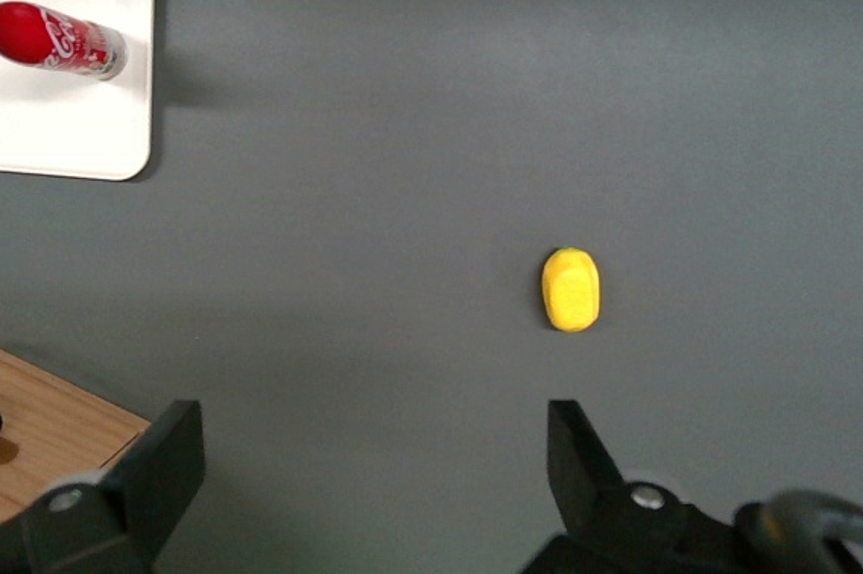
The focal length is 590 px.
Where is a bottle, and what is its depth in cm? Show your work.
Location: (28, 34)
Edge pixels: (16, 61), (34, 5)
Size in the image = √((34 - 16)² + (61 - 5)²) = 59 px
Real size ≈ 4.7 cm
Depth = focal length × real size / size in the image = 590 × 4.7 / 59 = 47.0 cm
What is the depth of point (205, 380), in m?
0.61
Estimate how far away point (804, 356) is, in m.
0.57
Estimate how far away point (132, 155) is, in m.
0.59
